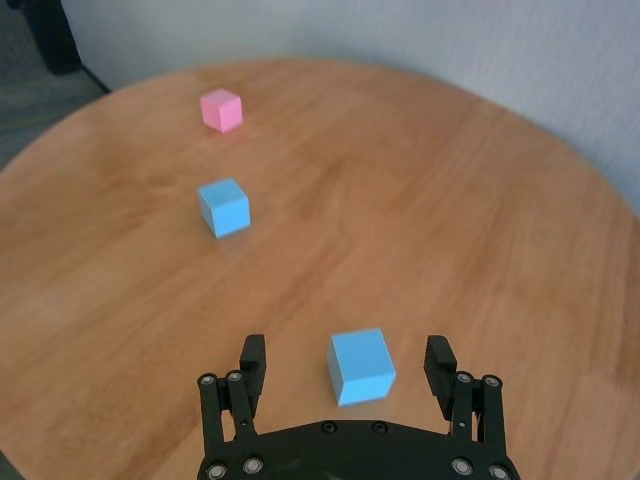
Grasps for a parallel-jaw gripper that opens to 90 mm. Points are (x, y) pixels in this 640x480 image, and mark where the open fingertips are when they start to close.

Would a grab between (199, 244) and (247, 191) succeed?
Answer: Yes

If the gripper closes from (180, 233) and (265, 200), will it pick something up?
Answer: Yes

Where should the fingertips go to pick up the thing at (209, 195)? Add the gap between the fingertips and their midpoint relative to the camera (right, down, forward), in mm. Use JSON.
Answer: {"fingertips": [[193, 226], [253, 204]], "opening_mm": 53, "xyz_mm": [-78, -22, 325]}

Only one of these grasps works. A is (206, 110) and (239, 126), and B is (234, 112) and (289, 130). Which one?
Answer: A

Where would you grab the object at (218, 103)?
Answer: [[200, 112], [240, 126]]

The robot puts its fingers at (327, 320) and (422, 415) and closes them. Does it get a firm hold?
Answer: Yes

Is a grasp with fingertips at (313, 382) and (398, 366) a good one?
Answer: Yes

